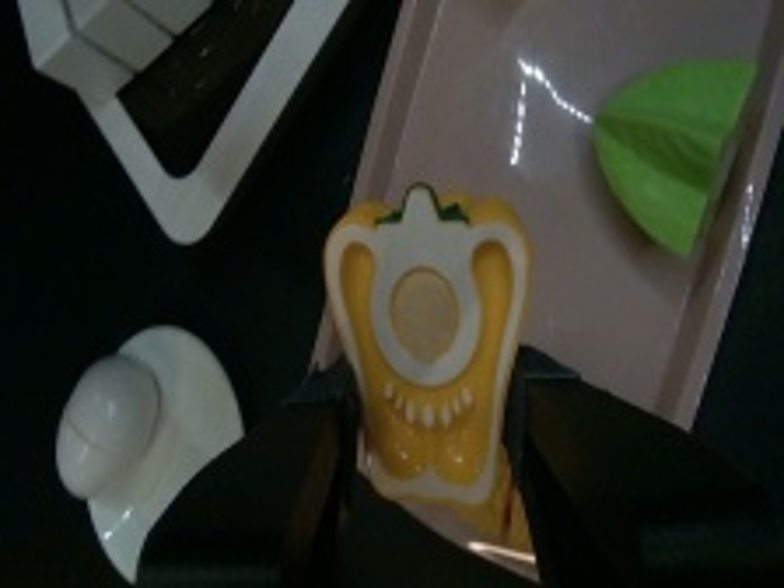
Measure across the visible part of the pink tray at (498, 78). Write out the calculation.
True span ≈ 15.3 cm
Edge pixels: (392, 44), (772, 152)
Span in pixels = √((772 - 392)² + (152 - 44)²) = 395 px
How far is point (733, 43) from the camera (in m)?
0.209
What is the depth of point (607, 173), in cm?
20.8
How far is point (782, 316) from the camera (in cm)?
20.3
